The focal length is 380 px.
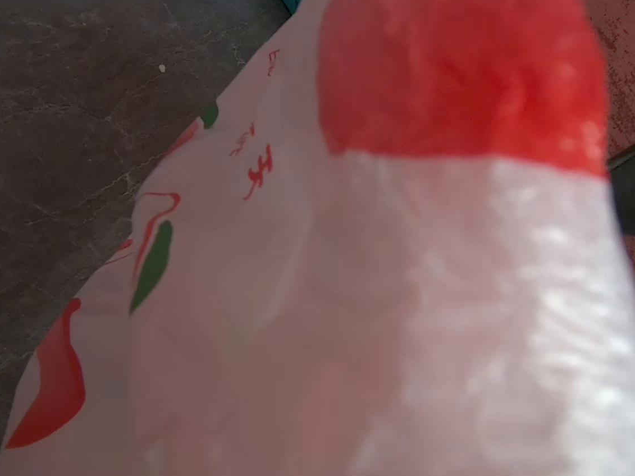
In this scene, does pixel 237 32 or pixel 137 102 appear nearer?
pixel 137 102

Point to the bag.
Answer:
(401, 322)

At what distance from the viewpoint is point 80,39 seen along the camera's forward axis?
0.30 meters

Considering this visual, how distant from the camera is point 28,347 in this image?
21.9 centimetres

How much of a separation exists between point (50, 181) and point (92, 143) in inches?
1.48

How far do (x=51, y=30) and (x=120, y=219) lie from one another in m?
0.14

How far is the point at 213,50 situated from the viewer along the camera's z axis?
1.213 ft

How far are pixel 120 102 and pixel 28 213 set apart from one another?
0.339 ft

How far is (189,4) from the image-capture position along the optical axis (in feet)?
1.23

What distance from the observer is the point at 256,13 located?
16.64 inches

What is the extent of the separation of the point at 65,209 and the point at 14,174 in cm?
3.2

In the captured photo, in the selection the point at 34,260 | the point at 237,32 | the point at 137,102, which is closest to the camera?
the point at 34,260

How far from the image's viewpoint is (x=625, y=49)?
1.587 feet

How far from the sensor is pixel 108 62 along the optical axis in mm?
308

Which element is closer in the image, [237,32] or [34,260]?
[34,260]

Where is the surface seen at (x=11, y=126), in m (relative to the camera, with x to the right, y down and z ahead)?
(-0.189, -0.065, 0.257)

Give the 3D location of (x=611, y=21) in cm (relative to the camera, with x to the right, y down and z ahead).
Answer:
(40.2, -27.6, 48.7)

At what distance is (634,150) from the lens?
10.3 cm
